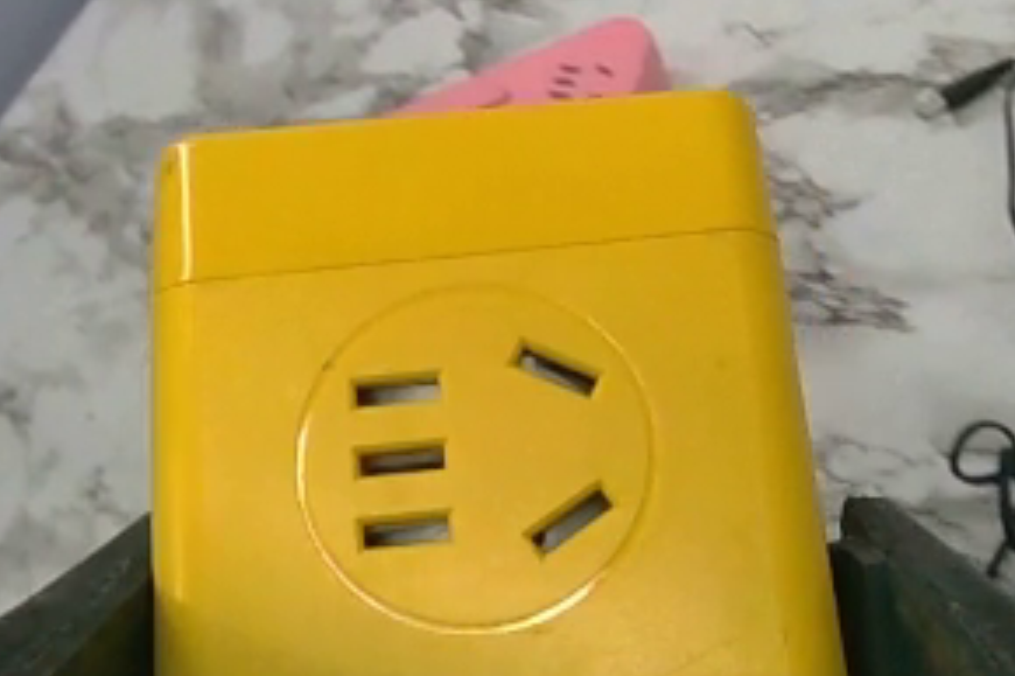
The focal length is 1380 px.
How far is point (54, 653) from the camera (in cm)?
10.0
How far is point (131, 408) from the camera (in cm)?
58.7
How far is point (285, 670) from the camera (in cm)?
11.2
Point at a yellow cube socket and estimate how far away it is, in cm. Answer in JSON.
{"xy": [484, 464], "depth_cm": 11.8}
